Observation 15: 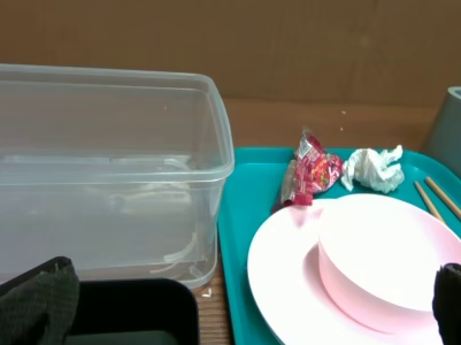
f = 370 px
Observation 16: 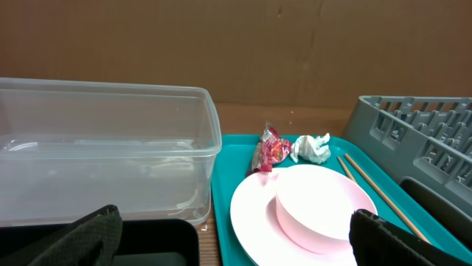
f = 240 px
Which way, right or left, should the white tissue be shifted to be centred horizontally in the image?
Left
